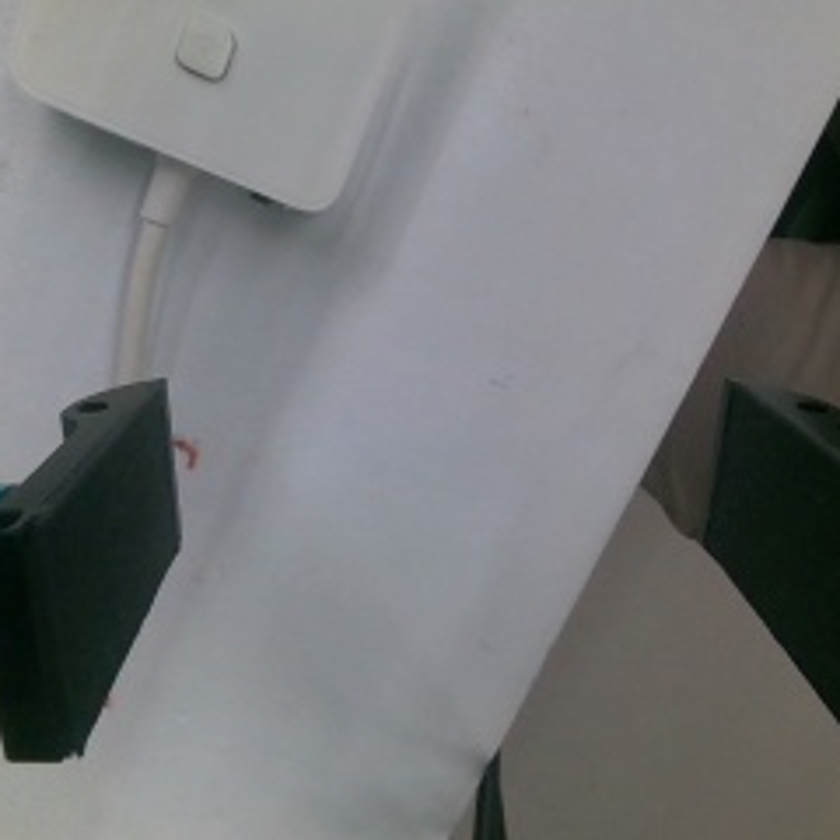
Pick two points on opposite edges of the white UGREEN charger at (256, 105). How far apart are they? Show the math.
Physical span ≈ 7.7 cm
Opposite edges: (54, 105), (372, 105)
Span in pixels = 372 − 54 = 318 px
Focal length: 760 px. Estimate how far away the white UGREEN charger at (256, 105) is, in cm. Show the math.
Depth = focal length × physical span / span in pixels = 760 × 7.7 / 318 = 18.4 cm
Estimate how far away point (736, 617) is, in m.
1.034
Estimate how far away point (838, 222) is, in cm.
46.8
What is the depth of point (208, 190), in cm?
21.8
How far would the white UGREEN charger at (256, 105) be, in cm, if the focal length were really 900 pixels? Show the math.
Depth = focal length × physical span / span in pixels = 900 × 7.7 / 318 = 21.8 cm
